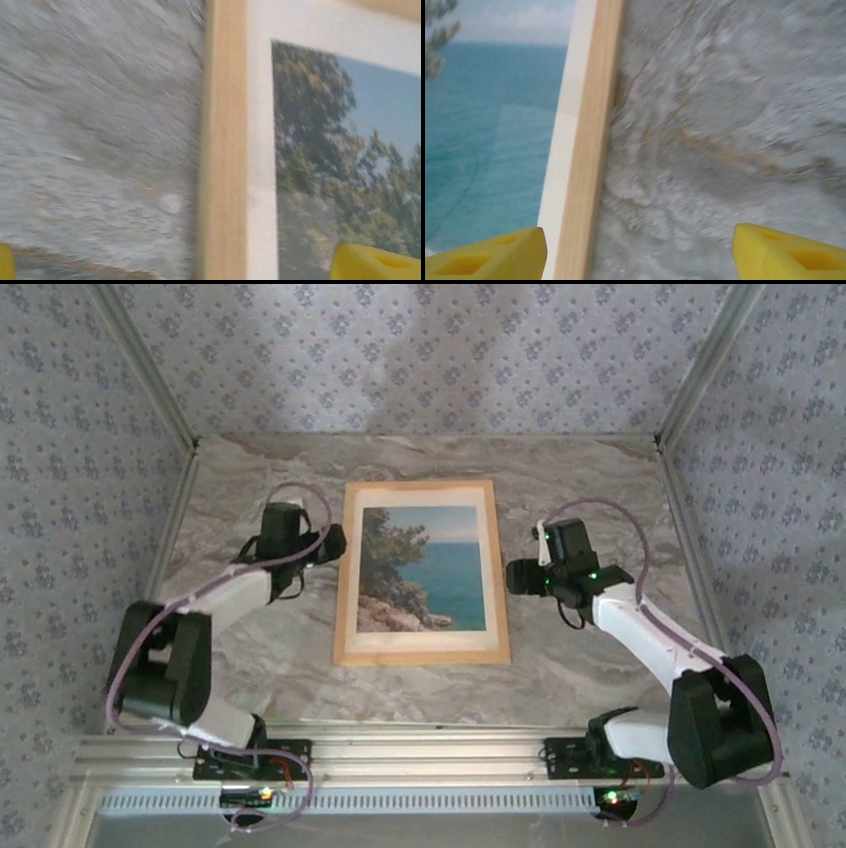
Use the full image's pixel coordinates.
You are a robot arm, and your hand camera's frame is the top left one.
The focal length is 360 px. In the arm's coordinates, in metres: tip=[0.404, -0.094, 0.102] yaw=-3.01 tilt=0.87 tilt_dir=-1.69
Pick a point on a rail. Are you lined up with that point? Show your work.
Rail: pixel (222, 138)
Going straight down, the gripper lands at: (122, 268)
Gap right in the picture ≈ 0.051 m
Gap up in the picture ≈ 0.068 m
Picture right, in the arm's axes = (cos(yaw), sin(yaw)) = (cos(-3.01), sin(-3.01)) = (-0.991, -0.131)
Picture up, in the arm's axes = (-sin(yaw), cos(yaw)) = (0.131, -0.991)
Move = gap right * picture right + gap up * picture up = 0.051 * (-0.991, -0.131) + 0.068 * (0.131, -0.991) = (-0.042, -0.074) m
New position = tip + move = (0.404, -0.094) + (-0.042, -0.074) = (0.362, -0.168) m
Distance to move = sqrt((-0.042)^2 + (-0.074)^2) = 0.085 m
Lined up (within 0.02 m)? 0.085 >= 0.02, so no
